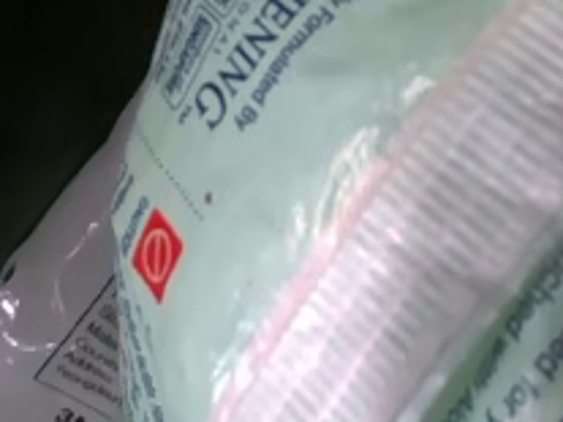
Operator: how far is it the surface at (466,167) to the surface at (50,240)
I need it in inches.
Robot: The distance from the surface at (466,167) to the surface at (50,240) is 2.9 inches.
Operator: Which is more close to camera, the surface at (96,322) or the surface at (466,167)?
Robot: The nearer to the camera, of the surface at (96,322) and the surface at (466,167), is the surface at (466,167).
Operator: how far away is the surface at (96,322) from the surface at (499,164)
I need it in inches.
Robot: Measured in 3D, the distance from the surface at (499,164) to the surface at (96,322) is 2.8 inches.
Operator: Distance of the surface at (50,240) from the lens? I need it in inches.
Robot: From the lens, the surface at (50,240) is about 4.9 inches away.
